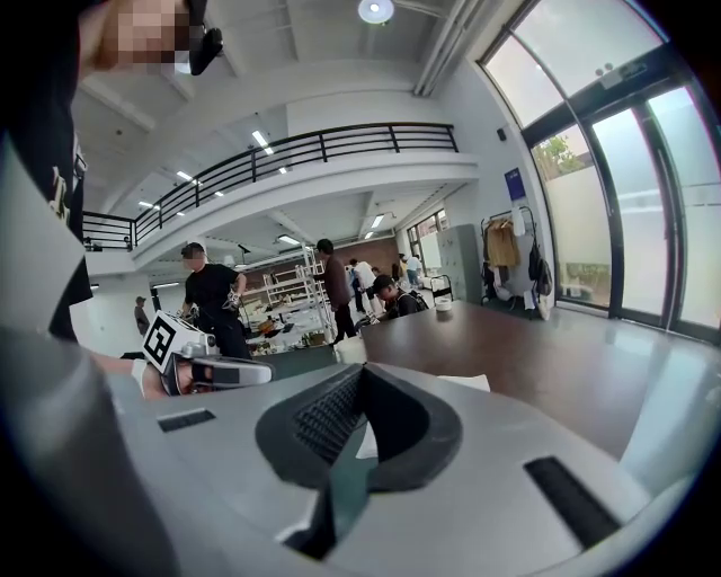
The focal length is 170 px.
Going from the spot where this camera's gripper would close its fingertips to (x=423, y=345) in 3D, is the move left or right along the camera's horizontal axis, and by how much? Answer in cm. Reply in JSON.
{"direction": "right", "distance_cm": 28.5}

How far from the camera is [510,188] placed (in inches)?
78.12

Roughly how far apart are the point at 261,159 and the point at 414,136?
2.918 metres

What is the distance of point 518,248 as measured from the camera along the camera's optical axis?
7.073 feet

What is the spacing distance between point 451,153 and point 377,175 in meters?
1.476

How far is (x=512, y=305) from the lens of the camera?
223.0 centimetres

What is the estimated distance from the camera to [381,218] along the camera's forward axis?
4335 mm

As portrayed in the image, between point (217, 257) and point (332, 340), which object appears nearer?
point (332, 340)

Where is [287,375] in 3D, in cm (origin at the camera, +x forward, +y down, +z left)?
(205.9, 129.5, 104.7)

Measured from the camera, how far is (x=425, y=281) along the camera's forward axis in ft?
17.468

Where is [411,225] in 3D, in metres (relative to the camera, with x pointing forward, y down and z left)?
(5.366, -1.860, -1.589)

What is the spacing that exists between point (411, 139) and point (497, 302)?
343.4cm

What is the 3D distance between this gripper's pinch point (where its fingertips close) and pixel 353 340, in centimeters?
176.0

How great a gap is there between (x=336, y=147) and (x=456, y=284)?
3717 mm

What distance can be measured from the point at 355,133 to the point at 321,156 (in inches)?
31.21

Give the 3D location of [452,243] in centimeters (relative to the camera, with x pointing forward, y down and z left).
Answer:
(342.9, -83.3, -193.5)

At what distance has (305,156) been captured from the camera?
253.6cm

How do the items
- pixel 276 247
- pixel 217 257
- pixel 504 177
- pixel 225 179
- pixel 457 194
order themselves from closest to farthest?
pixel 504 177 < pixel 225 179 < pixel 457 194 < pixel 217 257 < pixel 276 247

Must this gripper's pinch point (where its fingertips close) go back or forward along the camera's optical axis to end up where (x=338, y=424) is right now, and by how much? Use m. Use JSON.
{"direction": "back", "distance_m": 0.033}

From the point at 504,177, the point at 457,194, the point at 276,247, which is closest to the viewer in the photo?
the point at 504,177

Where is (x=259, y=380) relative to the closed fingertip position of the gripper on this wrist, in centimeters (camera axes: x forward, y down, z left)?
(6.9, 7.0, 12.3)

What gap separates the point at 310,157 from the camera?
8.350 feet

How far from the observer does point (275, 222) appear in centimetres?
383.2

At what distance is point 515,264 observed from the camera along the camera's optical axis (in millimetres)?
2194

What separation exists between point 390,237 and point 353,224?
136.8 cm

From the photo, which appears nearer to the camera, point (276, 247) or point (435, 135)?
point (435, 135)
